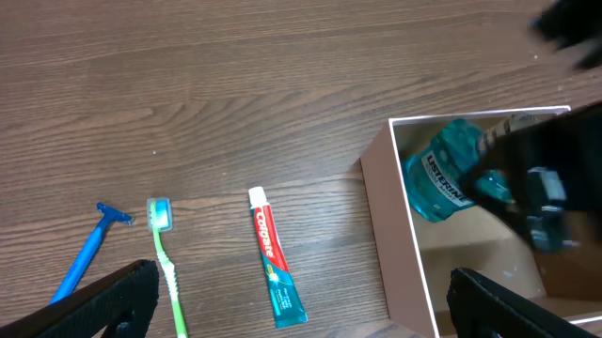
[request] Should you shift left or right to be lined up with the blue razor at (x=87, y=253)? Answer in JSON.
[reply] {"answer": "left"}
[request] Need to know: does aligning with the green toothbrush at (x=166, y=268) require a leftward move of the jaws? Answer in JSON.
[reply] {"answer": true}
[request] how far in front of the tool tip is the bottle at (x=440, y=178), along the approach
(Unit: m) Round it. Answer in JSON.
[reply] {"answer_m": 0.16}
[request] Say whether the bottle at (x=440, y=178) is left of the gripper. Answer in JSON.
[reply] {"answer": false}
